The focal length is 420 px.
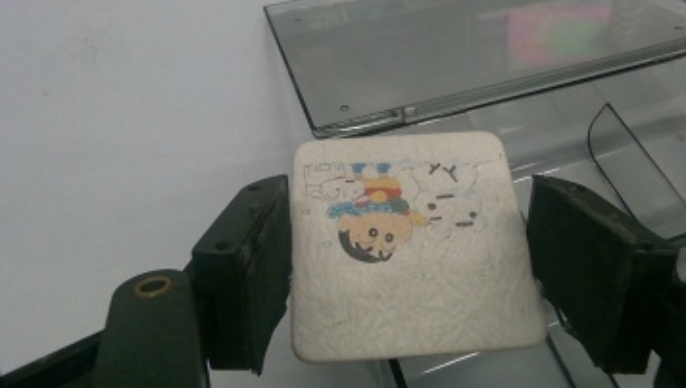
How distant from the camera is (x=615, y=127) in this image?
6.38 inches

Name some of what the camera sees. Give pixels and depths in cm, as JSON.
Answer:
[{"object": "white picture tile", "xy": [412, 248], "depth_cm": 8.8}]

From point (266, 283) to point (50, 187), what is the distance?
156mm

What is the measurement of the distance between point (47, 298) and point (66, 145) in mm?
72

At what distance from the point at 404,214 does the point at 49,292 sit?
0.475 feet

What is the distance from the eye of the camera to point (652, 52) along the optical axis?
0.490 ft

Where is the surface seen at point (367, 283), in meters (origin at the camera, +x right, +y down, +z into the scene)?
(0.005, 0.018, 0.085)

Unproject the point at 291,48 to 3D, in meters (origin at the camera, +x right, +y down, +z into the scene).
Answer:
(-0.023, -0.065, 0.190)

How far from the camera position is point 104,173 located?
0.612ft

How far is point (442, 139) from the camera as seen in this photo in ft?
0.328

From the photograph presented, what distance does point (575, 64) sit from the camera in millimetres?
151

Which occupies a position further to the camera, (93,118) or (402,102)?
(93,118)

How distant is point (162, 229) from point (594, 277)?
15.5 centimetres

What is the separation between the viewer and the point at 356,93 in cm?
16.1

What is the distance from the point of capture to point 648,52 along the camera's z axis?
0.149 meters

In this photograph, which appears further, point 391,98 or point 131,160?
point 131,160

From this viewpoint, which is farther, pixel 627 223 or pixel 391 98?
pixel 391 98

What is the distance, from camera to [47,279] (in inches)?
6.43
